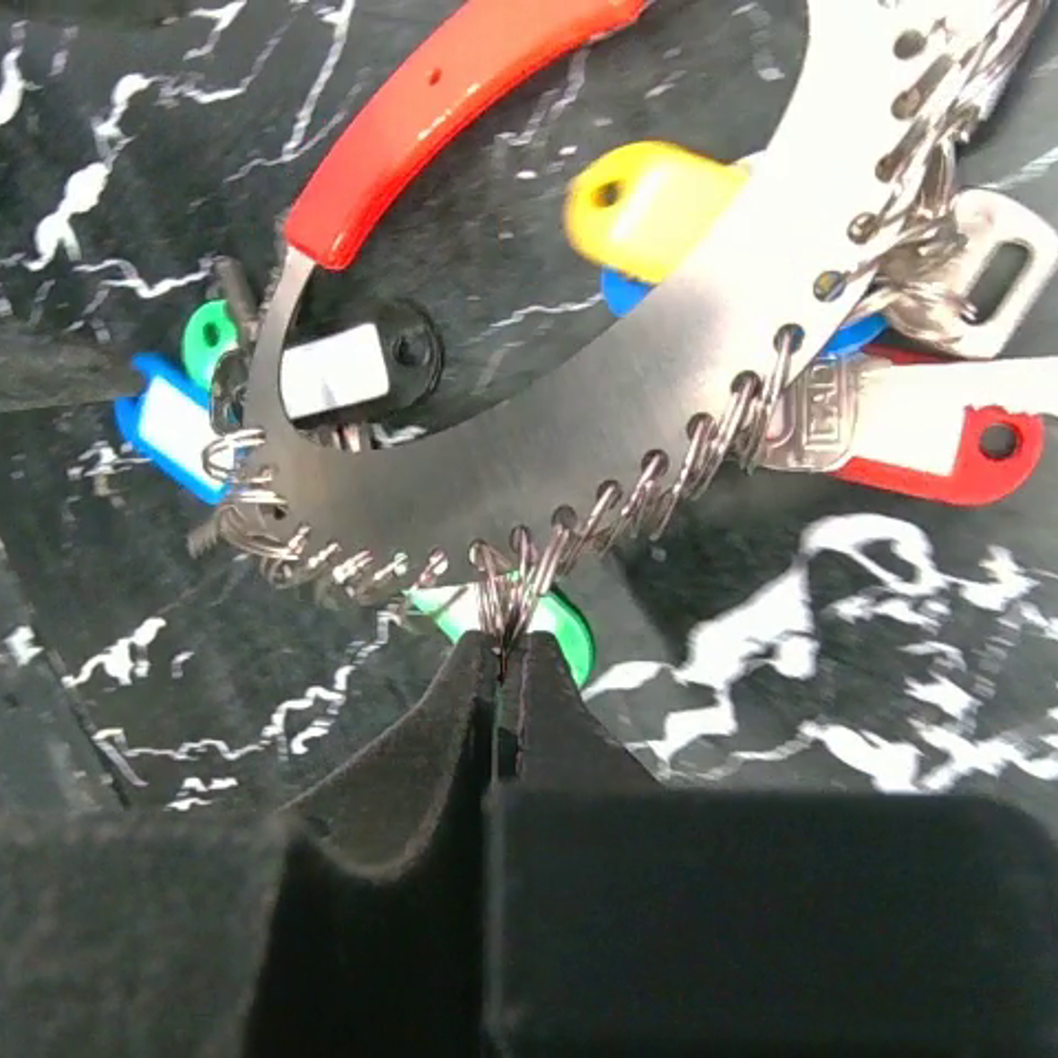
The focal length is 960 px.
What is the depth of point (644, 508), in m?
0.145
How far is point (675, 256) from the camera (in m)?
0.149
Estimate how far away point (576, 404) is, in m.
0.145
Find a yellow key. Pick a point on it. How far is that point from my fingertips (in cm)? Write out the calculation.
Where the fingertips would meet: at (506, 652), depth ≈ 14.9 cm
Yellow key: at (649, 197), depth ≈ 15.1 cm
Ahead = object depth - fingertip depth = 15.1 - 14.9 = 0.2 cm
Right of the fingertips ≈ 2.2 cm
Down from the fingertips ≈ -7.2 cm
Total distance = √(ahead² + right² + down²) = √(0.2² + 2.2² + (-7.2)²) = 7.5 cm
